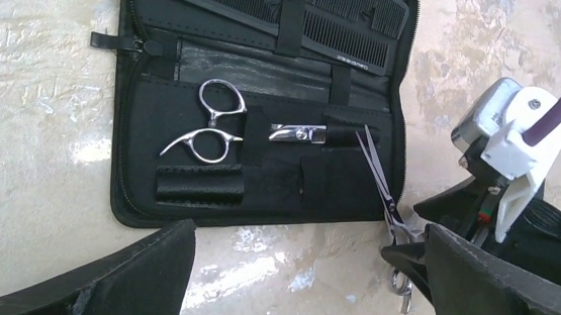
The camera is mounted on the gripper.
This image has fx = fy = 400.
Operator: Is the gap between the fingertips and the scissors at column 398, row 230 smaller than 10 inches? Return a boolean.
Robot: true
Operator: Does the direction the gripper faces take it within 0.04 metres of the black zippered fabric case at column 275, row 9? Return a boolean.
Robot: true
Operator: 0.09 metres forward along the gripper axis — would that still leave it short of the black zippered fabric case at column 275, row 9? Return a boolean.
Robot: true
